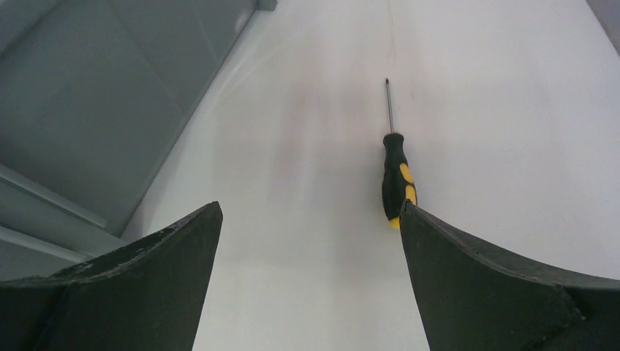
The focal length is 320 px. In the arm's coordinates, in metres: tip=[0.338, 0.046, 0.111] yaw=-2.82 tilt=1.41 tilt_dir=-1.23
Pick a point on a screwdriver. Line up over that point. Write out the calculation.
Screwdriver: at (397, 186)
Spot straight below the gripper: (322, 264)
Offset right in the picture ≈ 0.059 m
Offset up in the picture ≈ 0.051 m
Picture right, in the arm's axes = (cos(yaw), sin(yaw)) = (cos(-2.82), sin(-2.82)) = (-0.949, -0.316)
Picture up, in the arm's axes = (-sin(yaw), cos(yaw)) = (0.316, -0.949)
Move = offset right · picture right + offset up · picture up = 0.059 · (-0.949, -0.316) + 0.051 · (0.316, -0.949) = (-0.040, -0.067) m
New position = tip + move = (0.338, 0.046) + (-0.040, -0.067) = (0.298, -0.021) m
Length of the move = √((-0.040)² + (-0.067)²) = 0.078 m
Lined up to begin with (within 0.02 m)? 0.078 ≥ 0.02, so no
